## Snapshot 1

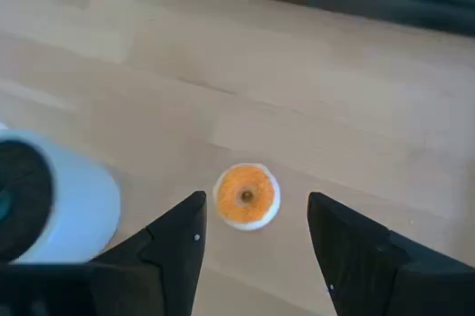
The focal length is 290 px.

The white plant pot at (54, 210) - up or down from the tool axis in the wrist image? down
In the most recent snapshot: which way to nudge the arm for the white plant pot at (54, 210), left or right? left
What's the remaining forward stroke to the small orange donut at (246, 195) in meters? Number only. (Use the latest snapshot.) 0.094
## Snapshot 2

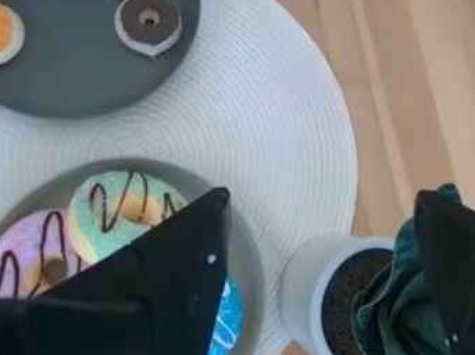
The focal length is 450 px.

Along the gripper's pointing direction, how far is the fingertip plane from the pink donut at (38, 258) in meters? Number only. 0.136
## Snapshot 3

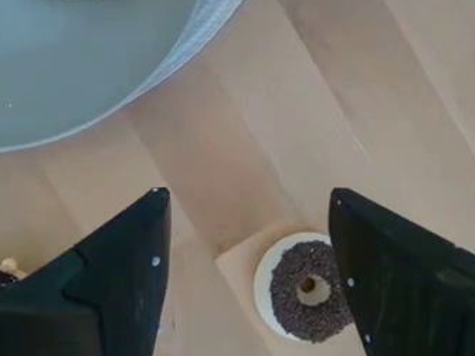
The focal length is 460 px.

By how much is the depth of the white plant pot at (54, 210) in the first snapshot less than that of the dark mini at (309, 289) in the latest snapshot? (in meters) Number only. 0.036
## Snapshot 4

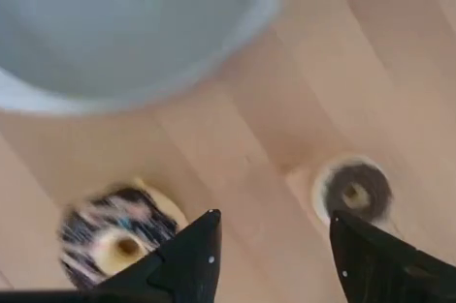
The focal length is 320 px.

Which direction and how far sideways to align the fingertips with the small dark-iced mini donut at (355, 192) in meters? 0.051 right
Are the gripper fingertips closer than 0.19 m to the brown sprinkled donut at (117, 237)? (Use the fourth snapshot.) yes
